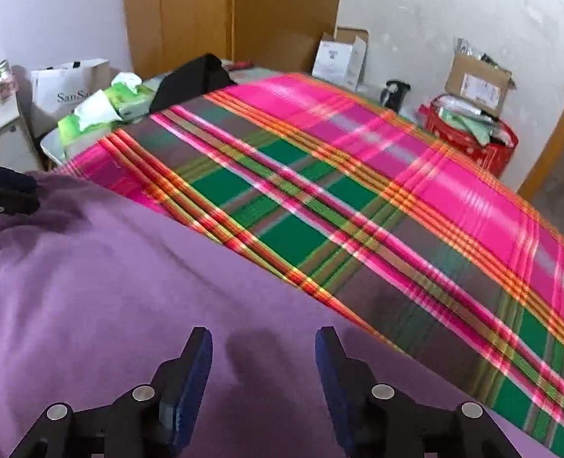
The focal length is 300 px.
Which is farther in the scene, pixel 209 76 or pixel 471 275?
pixel 209 76

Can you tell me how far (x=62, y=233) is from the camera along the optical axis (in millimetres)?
183

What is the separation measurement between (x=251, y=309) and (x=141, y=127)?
0.251 metres

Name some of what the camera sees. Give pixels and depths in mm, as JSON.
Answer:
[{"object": "cardboard box", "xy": [477, 83], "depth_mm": 719}, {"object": "red bin", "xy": [470, 140], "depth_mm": 708}, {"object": "purple garment", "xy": [82, 311], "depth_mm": 145}, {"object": "bed", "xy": [439, 192], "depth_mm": 270}]

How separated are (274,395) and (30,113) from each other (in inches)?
56.77

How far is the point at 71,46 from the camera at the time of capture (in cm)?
97.3

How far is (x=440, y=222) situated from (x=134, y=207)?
252 mm

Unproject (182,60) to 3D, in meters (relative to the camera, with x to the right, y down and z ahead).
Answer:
(-0.366, -0.652, 0.985)

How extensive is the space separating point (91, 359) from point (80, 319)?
0.026 meters

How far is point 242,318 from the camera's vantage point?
6.34 inches

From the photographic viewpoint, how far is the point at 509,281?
20.8 centimetres

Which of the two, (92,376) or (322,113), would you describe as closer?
(92,376)

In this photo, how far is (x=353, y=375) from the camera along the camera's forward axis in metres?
0.085

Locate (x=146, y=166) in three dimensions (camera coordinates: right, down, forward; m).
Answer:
(-0.123, -0.059, 0.255)

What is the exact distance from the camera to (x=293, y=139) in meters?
0.299

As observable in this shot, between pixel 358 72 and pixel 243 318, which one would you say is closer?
pixel 243 318

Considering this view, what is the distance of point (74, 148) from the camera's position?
0.428 m

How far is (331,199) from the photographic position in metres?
0.244
